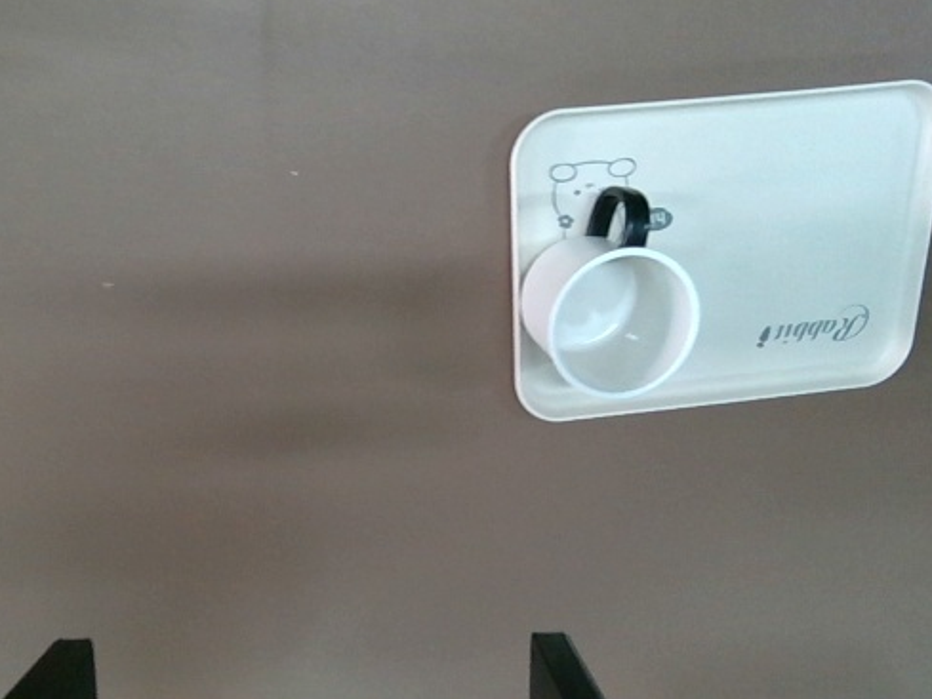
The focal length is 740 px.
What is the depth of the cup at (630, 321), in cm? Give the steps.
Physical size ≈ 10.6 cm
Endpoints: (567, 241), (671, 374)
Apparent size = √((671 - 567)² + (374 - 241)²) = 169 px
Distance = focal length × physical size / apparent size = 740 × 10.6 / 169 = 46.4 cm
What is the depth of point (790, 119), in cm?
49.1
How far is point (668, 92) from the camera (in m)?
0.480
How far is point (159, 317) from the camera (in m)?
0.497
